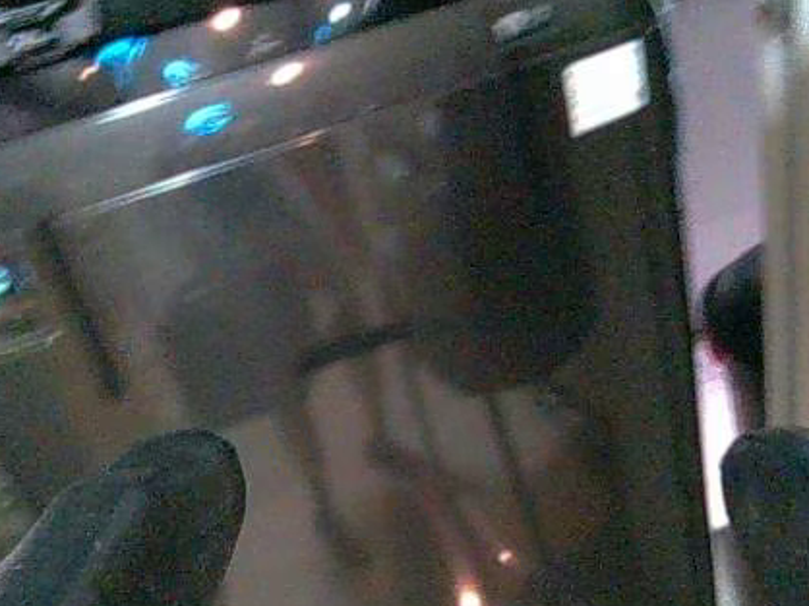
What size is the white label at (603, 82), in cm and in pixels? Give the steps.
True span ≈ 5.0 cm
Opposite edges: (593, 54), (618, 119)
Span in the image = √((618 − 593)² + (119 − 54)²) = 70 px
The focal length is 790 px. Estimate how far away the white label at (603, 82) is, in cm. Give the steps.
Distance = focal length × true span / span in the image = 790 × 5.0 / 70 = 56.4 cm
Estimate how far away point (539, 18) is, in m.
0.531
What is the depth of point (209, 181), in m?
0.495
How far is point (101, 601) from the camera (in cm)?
6.7
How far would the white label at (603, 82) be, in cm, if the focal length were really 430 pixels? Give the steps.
Distance = focal length × true span / span in the image = 430 × 5.0 / 70 = 30.7 cm
